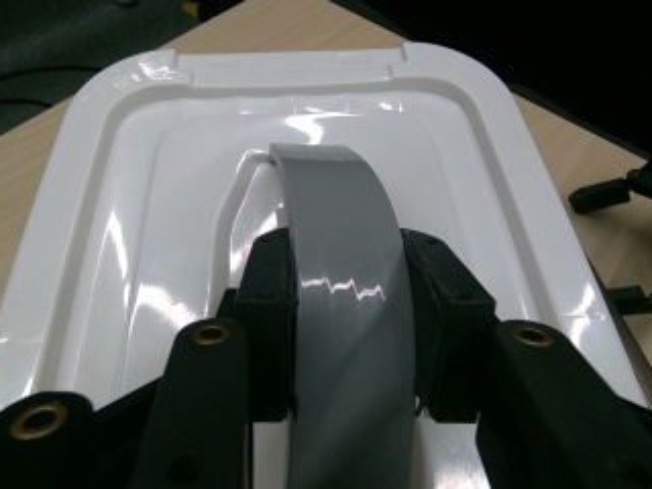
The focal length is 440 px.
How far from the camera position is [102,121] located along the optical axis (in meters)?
0.156

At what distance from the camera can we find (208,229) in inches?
5.36

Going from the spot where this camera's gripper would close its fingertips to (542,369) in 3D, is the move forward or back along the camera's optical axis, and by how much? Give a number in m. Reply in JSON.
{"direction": "back", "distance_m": 0.051}

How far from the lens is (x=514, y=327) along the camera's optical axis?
0.239 feet

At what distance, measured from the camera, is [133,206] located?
0.142 m

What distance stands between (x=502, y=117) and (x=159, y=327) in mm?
136

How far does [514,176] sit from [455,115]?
3.8 centimetres

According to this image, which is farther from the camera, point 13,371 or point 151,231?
point 151,231

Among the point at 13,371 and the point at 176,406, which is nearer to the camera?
the point at 176,406

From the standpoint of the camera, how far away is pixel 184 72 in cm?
16.9

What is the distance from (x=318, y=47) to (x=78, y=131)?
0.390m

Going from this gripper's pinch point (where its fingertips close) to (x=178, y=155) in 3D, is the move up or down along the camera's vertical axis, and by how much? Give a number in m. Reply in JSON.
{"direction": "up", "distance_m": 0.039}

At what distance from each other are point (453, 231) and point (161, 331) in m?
0.086

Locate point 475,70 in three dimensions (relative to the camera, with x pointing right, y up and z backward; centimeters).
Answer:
(5.9, 6.9, -17.6)

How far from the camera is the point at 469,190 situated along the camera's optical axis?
0.144 meters

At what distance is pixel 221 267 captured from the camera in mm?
127

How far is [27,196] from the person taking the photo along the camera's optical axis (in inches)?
14.05

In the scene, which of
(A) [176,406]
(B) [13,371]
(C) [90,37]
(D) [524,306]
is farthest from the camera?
(C) [90,37]

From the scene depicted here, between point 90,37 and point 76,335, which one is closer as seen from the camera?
point 76,335

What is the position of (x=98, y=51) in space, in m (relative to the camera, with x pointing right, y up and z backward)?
(-0.767, 0.650, -1.455)

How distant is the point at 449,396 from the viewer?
0.248 ft

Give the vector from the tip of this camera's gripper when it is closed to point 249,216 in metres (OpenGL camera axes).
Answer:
(-0.030, 0.016, -0.026)

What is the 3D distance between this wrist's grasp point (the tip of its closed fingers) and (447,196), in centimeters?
4.8

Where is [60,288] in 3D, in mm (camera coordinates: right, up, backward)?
(-70, -11, -113)

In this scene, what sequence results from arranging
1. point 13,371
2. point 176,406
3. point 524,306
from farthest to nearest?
point 524,306 → point 13,371 → point 176,406

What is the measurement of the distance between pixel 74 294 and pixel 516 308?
0.390 ft
